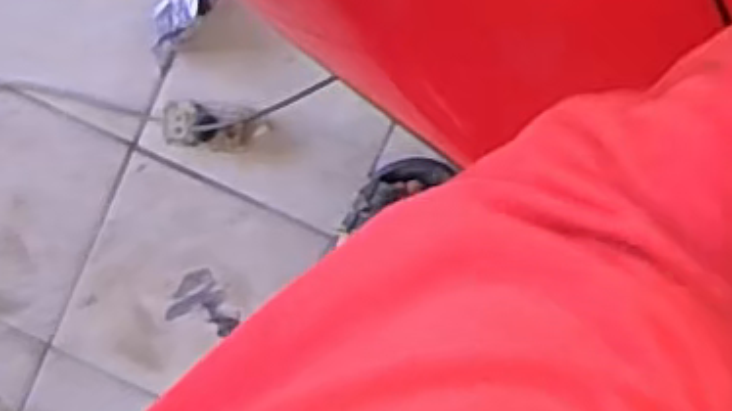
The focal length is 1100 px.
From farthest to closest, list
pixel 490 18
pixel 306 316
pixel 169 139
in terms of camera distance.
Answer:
1. pixel 169 139
2. pixel 490 18
3. pixel 306 316

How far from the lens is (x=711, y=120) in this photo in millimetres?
287

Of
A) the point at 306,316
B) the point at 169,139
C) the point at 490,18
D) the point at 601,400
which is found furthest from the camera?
the point at 169,139

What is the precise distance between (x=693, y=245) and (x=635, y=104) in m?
0.043

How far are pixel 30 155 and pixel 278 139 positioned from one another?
33.2 centimetres

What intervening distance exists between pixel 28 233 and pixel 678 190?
128.6cm

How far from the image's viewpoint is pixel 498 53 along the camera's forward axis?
680 millimetres

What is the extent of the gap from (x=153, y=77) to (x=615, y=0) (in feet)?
2.959

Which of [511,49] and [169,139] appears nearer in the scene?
[511,49]

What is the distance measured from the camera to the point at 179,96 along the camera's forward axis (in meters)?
1.394

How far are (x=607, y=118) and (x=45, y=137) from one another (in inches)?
48.27

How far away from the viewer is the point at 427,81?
68.6cm

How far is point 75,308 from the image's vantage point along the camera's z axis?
1485 mm

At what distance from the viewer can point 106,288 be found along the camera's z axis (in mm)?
1493

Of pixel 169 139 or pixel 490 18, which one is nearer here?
pixel 490 18

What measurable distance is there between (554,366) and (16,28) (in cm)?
130.2

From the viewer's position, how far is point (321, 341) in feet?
0.900

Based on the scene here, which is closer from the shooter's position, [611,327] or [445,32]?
[611,327]

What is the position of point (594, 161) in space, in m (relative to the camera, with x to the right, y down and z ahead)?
(0.061, -0.012, 0.302)

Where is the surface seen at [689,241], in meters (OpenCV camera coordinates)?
(0.082, 0.009, 0.288)

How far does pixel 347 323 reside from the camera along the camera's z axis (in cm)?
27.6

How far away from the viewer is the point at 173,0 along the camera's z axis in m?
1.349

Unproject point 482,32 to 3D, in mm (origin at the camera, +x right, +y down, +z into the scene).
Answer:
(71, -106, 676)
